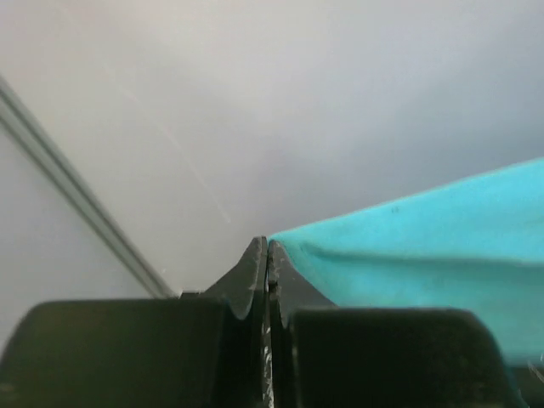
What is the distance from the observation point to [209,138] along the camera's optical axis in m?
0.45

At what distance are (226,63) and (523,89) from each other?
327 mm

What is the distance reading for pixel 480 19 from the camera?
31.5 centimetres

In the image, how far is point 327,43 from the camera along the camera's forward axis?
0.34m

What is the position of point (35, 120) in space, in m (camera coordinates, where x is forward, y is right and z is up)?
(0.456, -0.331, 0.121)

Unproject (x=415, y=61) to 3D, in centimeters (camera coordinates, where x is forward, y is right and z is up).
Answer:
(34.8, 15.1, 15.4)

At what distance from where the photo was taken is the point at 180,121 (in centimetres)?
43.2

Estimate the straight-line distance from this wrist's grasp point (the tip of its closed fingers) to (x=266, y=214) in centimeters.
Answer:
39.6

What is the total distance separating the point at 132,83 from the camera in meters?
0.40

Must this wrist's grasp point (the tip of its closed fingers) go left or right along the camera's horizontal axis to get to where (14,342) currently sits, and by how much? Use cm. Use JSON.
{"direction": "left", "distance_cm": 2.4}

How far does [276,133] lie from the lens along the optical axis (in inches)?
16.92

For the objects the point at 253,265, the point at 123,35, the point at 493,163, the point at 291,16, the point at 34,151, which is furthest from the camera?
the point at 34,151

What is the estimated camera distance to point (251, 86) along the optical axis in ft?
1.27

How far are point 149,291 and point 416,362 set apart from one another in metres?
0.77

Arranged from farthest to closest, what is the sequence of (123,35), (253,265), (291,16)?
(123,35) > (291,16) > (253,265)

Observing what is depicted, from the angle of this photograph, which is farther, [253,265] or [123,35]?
[123,35]

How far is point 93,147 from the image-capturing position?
47.9 cm

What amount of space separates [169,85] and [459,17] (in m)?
0.32

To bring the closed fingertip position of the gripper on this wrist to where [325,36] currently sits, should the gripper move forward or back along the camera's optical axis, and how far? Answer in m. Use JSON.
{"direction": "forward", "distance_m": 0.190}

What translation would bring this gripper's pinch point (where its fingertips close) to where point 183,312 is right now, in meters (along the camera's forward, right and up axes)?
(-0.109, -0.009, 0.006)

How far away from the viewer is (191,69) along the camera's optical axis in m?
0.38

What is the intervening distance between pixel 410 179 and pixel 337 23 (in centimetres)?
23.5

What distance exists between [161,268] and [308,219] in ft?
1.18

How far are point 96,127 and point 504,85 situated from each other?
0.51 m

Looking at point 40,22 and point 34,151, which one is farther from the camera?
point 34,151

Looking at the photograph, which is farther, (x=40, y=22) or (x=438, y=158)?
(x=438, y=158)

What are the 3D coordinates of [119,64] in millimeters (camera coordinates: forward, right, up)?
(384, -180, 167)
